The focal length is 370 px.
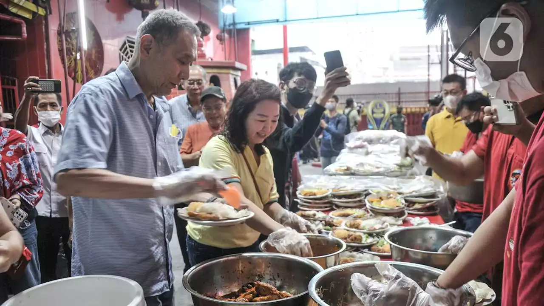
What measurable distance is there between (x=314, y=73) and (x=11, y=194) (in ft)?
7.69

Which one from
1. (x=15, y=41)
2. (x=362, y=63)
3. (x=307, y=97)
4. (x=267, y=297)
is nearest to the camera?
(x=267, y=297)

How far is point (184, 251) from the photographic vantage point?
3162 millimetres

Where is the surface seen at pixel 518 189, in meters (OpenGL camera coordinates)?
(0.50, -0.07, -0.74)

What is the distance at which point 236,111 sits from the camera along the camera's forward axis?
190 centimetres

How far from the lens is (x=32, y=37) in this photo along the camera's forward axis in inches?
157

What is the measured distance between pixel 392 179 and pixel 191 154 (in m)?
1.97

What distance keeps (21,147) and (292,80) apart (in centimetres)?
196

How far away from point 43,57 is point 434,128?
4344mm

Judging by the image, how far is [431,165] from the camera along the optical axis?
1.96 metres

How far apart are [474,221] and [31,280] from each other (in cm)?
302

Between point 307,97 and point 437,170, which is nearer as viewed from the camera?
point 437,170

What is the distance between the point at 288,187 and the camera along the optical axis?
280cm

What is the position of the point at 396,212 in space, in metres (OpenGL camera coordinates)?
(0.87, -0.41, -2.56)

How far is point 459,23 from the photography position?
823 mm

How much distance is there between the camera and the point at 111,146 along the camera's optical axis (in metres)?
1.30

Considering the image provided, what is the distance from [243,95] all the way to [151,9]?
4.82 metres

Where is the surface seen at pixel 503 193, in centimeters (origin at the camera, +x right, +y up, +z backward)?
(126, -22, -199)

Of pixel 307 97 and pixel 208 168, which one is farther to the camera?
pixel 307 97

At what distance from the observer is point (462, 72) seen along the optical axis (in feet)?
51.7

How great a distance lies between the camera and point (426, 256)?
4.49 ft

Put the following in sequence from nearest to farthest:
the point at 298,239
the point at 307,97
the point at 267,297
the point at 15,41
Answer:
the point at 267,297, the point at 298,239, the point at 307,97, the point at 15,41

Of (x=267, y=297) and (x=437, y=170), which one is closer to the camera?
(x=267, y=297)
